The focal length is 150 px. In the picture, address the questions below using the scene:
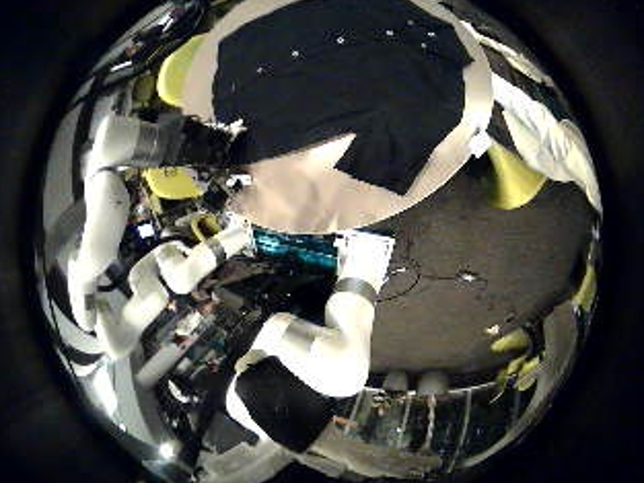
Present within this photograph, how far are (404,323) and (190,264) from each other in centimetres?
180.9

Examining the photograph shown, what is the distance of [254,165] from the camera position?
1.127 ft

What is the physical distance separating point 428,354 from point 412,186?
237.0cm

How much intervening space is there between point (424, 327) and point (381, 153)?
5.929 ft

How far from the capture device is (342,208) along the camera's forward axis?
0.317 metres

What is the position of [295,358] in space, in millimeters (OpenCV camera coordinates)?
(-35, 159, 177)

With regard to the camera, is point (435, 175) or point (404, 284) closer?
point (435, 175)

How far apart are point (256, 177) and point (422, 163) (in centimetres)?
36.6

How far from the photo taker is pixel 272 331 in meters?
0.201

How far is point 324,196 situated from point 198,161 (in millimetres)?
272

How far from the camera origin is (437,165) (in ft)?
0.689

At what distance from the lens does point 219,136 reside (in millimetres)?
245

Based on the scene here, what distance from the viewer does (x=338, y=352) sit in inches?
6.90

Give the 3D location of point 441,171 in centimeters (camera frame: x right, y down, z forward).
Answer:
(20.7, -11.9, 21.1)

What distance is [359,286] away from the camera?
0.950ft

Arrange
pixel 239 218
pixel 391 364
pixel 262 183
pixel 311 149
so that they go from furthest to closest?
pixel 391 364
pixel 239 218
pixel 262 183
pixel 311 149

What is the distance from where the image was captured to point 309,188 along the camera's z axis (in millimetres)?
322

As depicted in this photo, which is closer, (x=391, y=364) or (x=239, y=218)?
(x=239, y=218)

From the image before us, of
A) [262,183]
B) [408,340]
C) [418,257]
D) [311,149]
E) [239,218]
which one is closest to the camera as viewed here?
[311,149]

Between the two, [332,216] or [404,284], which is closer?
[332,216]

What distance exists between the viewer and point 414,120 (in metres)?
0.182

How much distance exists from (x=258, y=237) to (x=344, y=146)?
0.443 meters

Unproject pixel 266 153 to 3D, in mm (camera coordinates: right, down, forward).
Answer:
(-125, -201, 308)
